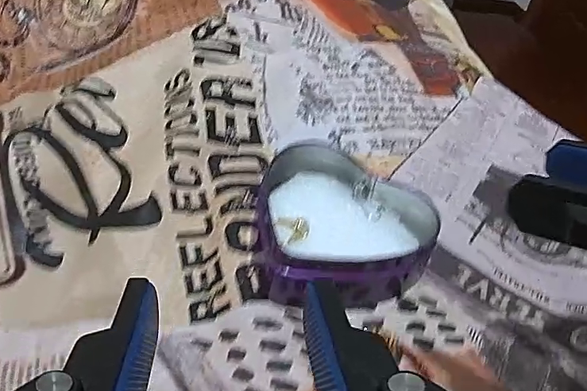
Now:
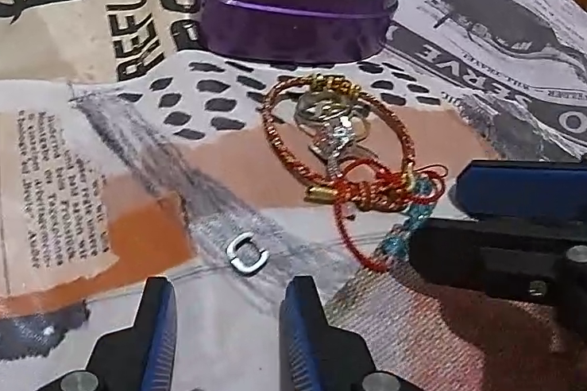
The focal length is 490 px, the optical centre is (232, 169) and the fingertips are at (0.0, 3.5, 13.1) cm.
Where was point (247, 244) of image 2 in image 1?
out of view
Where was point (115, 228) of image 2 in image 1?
out of view
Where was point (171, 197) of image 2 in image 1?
out of view
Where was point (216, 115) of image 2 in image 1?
[275, 376]
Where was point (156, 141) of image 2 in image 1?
out of view
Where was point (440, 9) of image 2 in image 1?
[477, 214]
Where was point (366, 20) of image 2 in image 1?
[410, 258]
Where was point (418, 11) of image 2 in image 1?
[457, 223]
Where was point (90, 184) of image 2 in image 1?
out of view
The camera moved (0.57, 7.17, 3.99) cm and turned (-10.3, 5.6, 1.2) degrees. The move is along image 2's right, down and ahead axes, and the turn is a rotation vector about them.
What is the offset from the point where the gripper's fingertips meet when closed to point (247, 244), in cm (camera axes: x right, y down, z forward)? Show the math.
Same point in image 1: out of view, so can't triangulate
Depth ≈ 13.8 cm
Right of the camera = (x − centre x) × depth ÷ focal length = (247 − 232) × 13.8 ÷ 490 = 0.4 cm
Down from the camera = (y − centre y) × depth ÷ focal length = (244 − 169) × 13.8 ÷ 490 = 2.1 cm
From the fingertips = (right, down, depth) − fingertips = (0.4, 2.1, 13.8) − (0.0, 3.5, 13.1) = (0.4, -1.4, 0.7) cm
Would closing now pinch that exact spot? maybe
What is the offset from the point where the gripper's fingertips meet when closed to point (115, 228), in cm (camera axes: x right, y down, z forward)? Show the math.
Same point in image 1: out of view, so can't triangulate
Depth ≈ 14.9 cm
Right of the camera = (x − centre x) × depth ÷ focal length = (115 − 232) × 14.9 ÷ 490 = -3.6 cm
Down from the camera = (y − centre y) × depth ÷ focal length = (228 − 169) × 14.9 ÷ 490 = 1.8 cm
From the fingertips = (right, down, depth) − fingertips = (-3.6, 1.8, 14.9) − (0.0, 3.5, 13.1) = (-3.6, -1.7, 1.8) cm
Would closing now pinch that exact spot? no
